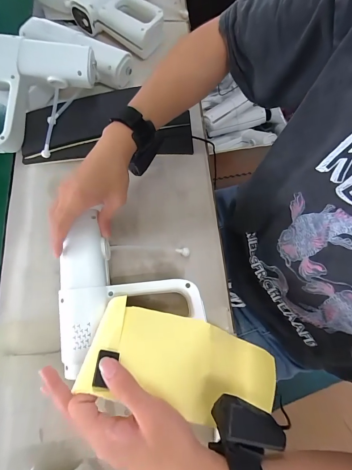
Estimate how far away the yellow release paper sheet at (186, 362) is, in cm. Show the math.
Edges: (92, 343), (276, 389)
Real size ≈ 22.0 cm
Size in pixels = √((276 - 92)² + (389 - 343)²) = 190 px
Focal length ≈ 260 px
Distance = focal length × real size / size in pixels = 260 × 22.0 / 190 = 30.1 cm
